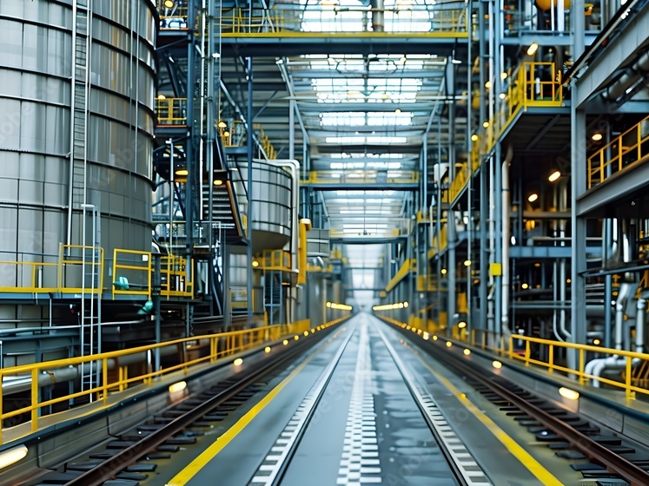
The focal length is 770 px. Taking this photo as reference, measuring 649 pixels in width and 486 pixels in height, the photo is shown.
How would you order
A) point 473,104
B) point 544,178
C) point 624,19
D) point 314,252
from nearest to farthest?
point 624,19 < point 544,178 < point 473,104 < point 314,252

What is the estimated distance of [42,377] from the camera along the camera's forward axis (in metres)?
13.7

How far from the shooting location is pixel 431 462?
29.8 ft

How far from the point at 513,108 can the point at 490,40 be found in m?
4.46

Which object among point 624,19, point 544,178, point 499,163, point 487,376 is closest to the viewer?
point 624,19

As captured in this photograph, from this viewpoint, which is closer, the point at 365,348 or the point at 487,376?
the point at 487,376

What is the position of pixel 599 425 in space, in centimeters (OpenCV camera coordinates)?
(403, 268, 1112)

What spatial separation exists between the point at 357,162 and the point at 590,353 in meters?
42.1

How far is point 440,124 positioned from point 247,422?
39.4 m

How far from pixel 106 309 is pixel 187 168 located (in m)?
8.21

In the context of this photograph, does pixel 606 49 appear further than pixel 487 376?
No

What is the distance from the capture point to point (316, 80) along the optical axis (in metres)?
44.5

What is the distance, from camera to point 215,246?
91.0ft

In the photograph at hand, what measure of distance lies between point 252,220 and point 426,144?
19282 mm

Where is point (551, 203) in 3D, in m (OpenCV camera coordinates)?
(9.11, -1.59, 30.62)

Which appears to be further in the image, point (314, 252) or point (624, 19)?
point (314, 252)

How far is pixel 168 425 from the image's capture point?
10780 mm

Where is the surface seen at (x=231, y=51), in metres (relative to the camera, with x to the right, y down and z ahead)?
(-3.89, -8.05, 32.74)

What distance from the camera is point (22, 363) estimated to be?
15214mm

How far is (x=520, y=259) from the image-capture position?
30.1m

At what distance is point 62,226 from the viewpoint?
17.9 meters

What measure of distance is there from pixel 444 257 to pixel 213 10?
22929mm

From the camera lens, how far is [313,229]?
57.5m
